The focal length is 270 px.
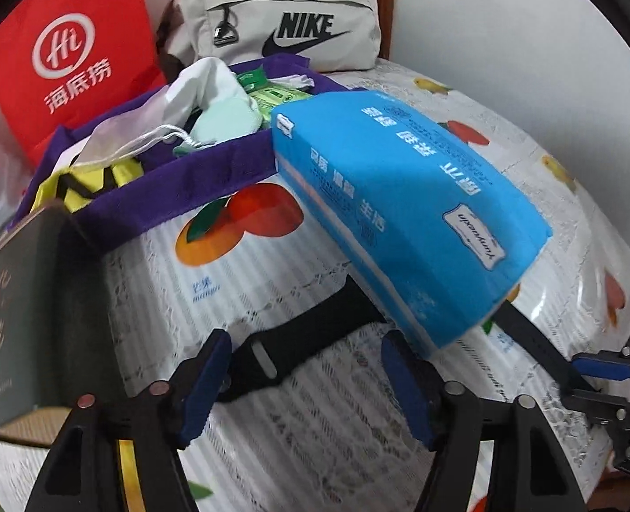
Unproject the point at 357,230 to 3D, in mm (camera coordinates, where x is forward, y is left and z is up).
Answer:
(121, -19, 12)

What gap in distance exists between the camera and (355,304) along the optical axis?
0.441ft

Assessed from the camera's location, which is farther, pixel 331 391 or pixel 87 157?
pixel 87 157

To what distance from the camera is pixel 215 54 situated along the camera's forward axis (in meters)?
0.258

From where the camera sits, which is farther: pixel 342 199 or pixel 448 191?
pixel 342 199

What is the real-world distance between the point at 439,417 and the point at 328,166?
10.7 cm

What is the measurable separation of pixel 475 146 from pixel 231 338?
0.934 feet

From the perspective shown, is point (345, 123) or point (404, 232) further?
point (345, 123)

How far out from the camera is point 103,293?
124mm

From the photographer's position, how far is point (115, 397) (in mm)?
86

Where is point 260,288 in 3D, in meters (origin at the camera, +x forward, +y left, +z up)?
(0.140, 0.029, -0.017)

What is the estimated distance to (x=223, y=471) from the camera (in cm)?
8.5

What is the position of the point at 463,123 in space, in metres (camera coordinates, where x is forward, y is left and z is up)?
(0.264, -0.180, 0.161)

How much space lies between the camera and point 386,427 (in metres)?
0.098

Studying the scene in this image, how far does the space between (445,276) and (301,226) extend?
99 mm

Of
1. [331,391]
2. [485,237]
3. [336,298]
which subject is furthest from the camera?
[336,298]

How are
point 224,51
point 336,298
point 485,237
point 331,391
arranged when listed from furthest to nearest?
1. point 224,51
2. point 336,298
3. point 331,391
4. point 485,237

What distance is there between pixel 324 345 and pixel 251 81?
0.256 meters

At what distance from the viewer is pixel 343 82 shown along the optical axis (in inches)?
12.18

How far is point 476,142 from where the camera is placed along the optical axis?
9.38 inches

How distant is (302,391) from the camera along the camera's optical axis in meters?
0.109

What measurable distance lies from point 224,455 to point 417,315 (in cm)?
10.4

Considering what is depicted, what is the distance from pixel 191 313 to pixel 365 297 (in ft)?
0.301
